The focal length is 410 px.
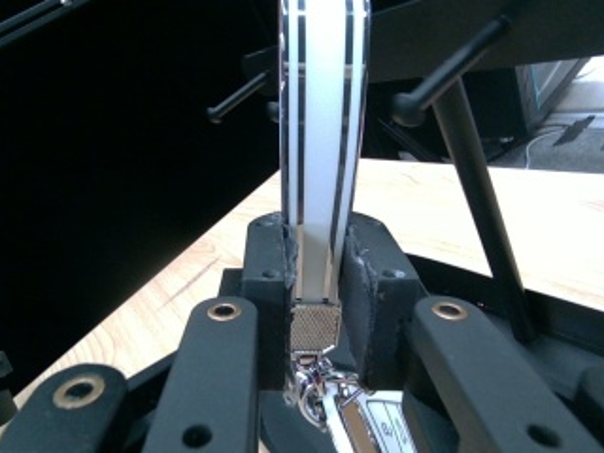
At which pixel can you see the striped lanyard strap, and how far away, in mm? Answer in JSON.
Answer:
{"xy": [321, 142], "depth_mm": 82}

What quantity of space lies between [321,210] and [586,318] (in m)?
0.183

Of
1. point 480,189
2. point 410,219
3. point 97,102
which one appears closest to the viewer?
point 480,189

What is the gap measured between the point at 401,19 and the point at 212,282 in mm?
348

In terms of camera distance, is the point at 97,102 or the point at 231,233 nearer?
the point at 231,233

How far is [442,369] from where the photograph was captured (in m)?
0.061

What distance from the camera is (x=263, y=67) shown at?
0.218 metres

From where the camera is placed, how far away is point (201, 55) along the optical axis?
3.684 ft

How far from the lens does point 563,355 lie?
0.716ft

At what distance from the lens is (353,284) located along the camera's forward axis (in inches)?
3.42

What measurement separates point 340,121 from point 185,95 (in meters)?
1.136

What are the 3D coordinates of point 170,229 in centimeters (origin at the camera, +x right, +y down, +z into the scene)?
(-37.5, 0.8, 115.1)

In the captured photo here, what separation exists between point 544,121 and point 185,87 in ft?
4.006

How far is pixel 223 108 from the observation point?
208mm

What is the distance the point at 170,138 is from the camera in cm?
110.4

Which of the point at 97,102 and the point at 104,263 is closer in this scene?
the point at 97,102

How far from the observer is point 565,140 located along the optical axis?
1.343 metres

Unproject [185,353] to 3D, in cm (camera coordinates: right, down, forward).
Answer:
(-1.7, 1.9, 5.9)
